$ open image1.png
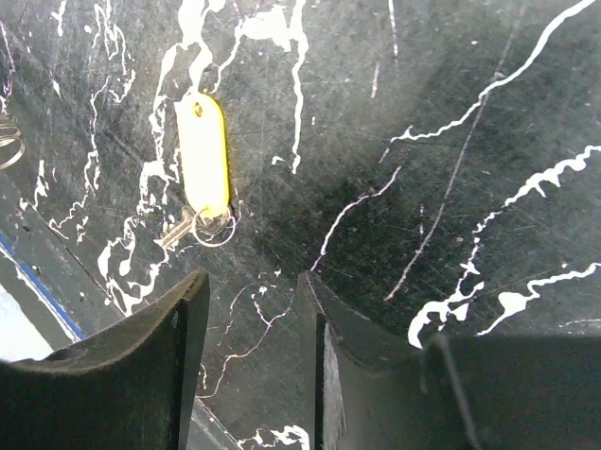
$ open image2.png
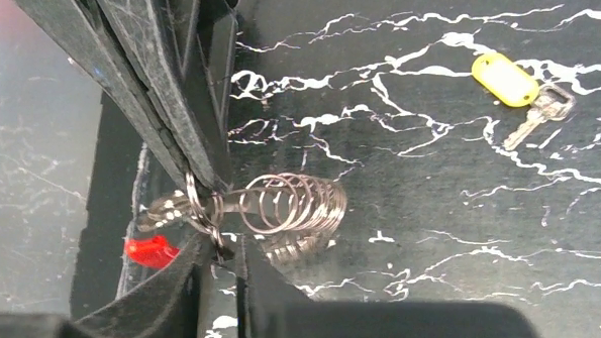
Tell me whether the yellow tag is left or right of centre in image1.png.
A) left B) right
A
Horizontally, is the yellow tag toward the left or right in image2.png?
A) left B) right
B
